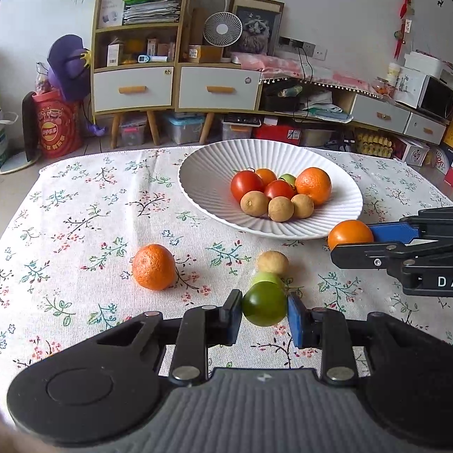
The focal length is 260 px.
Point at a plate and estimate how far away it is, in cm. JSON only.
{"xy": [202, 179], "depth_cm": 28.2}
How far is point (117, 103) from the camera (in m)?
0.889
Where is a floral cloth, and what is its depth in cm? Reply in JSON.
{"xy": [79, 214], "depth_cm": 24.6}
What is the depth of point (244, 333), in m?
0.186
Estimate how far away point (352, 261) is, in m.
0.171
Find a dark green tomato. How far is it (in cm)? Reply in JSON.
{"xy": [264, 303], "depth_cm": 14.8}
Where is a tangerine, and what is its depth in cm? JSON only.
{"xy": [153, 267], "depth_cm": 18.5}
